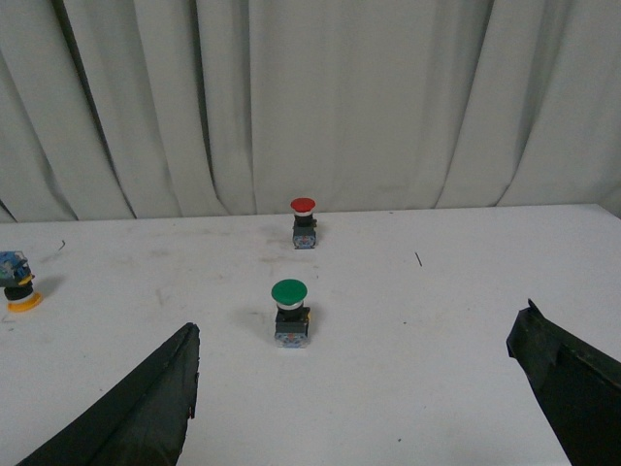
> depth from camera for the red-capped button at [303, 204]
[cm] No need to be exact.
59 cm
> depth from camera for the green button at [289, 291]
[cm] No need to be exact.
42 cm
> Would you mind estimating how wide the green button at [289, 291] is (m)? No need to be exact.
0.04 m
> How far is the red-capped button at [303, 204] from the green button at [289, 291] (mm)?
205 mm
